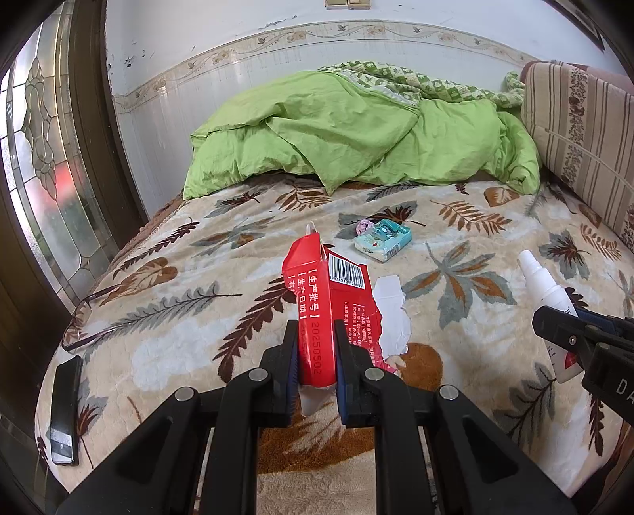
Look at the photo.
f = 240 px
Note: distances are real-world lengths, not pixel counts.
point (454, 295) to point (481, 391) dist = 4.9 in
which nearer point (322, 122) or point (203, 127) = point (322, 122)
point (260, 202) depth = 20.7 in
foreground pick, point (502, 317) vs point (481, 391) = point (481, 391)
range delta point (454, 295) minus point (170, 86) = -16.4 in
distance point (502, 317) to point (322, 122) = 20.2 in
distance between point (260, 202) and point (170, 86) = 30.0 in
